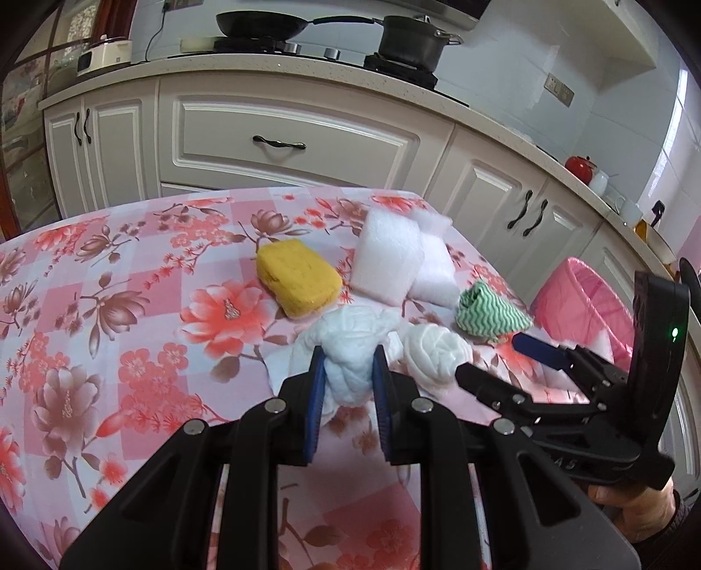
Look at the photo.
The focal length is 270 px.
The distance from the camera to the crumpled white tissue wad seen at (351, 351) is 0.12 m.
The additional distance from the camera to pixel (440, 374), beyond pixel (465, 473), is 0.12 m.
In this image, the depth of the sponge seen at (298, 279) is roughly 0.20 m.
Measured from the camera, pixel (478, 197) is 0.60 m away.
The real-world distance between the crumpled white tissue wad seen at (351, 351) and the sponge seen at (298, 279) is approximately 0.10 m.
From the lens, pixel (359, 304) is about 0.24 m away.
